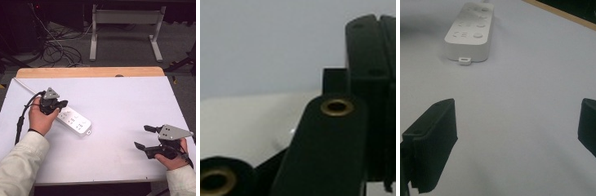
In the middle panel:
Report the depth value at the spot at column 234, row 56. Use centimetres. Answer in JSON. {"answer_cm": 20.2}
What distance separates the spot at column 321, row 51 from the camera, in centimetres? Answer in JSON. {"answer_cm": 19.5}
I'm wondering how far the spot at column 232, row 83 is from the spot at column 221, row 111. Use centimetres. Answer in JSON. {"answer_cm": 4.7}
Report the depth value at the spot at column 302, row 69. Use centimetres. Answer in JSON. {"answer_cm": 19.2}
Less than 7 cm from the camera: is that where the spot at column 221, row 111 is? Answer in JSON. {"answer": false}
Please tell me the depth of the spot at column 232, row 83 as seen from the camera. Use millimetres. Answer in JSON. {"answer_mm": 195}
